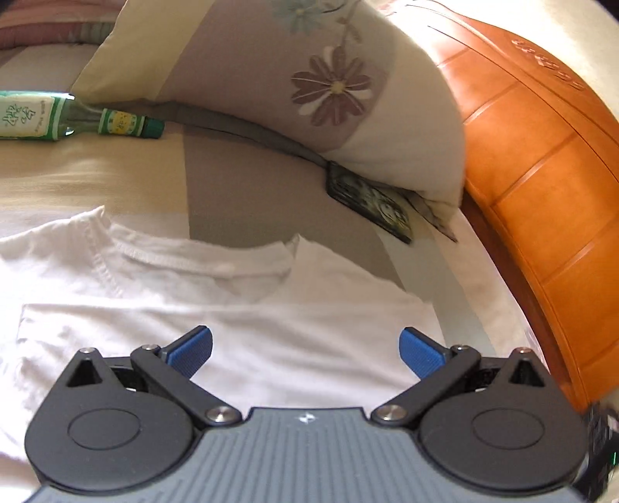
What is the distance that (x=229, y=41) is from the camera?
228 mm

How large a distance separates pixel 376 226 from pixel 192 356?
326mm

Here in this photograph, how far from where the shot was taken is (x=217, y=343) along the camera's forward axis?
17.5 centimetres

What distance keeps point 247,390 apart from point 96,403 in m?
0.124

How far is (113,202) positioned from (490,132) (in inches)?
36.70

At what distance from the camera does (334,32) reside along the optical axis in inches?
10.47

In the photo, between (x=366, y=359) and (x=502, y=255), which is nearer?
(x=366, y=359)

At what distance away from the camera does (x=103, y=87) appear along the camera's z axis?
0.207 metres

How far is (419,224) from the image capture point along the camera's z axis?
47.9 cm

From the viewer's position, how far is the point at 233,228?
24.5 cm

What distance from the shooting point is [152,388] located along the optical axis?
7.3 cm

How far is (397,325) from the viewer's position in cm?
27.5

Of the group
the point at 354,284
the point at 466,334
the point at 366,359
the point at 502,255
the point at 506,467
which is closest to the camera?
the point at 506,467

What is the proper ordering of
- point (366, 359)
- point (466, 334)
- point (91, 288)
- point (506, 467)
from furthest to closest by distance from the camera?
point (466, 334)
point (366, 359)
point (91, 288)
point (506, 467)

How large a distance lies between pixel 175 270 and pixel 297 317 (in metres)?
0.097

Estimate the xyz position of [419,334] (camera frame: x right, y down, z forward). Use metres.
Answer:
(0.053, 0.034, 0.125)

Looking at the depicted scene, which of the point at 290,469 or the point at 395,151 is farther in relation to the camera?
the point at 395,151

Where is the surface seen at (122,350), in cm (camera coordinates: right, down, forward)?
(-10.8, 5.3, 13.9)

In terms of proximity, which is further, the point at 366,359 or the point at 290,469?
the point at 366,359

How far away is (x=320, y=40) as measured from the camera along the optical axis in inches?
10.35

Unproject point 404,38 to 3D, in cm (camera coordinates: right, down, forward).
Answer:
(15.5, -35.3, 33.5)

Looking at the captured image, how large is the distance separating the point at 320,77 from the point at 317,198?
5.93 inches

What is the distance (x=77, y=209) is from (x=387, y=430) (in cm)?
23.8
